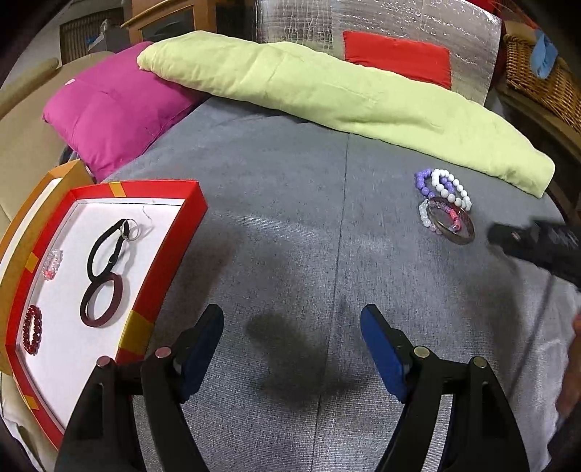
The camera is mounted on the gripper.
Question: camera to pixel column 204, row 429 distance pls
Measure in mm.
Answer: 92

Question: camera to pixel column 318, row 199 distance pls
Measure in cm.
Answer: 20.7

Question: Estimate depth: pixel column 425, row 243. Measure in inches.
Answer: 6.8

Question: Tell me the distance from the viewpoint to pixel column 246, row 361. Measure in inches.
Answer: 4.7

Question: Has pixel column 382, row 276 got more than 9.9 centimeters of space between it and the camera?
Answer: yes

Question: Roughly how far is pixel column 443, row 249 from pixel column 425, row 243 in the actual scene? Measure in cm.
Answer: 2.0

